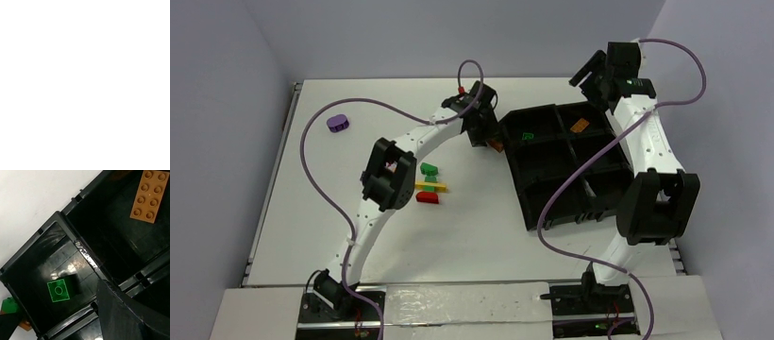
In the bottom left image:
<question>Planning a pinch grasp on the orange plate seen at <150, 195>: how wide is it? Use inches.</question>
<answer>1.3 inches</answer>
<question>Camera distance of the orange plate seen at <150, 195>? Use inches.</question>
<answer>12.1 inches</answer>
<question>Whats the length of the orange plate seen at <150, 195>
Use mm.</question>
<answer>64 millimeters</answer>
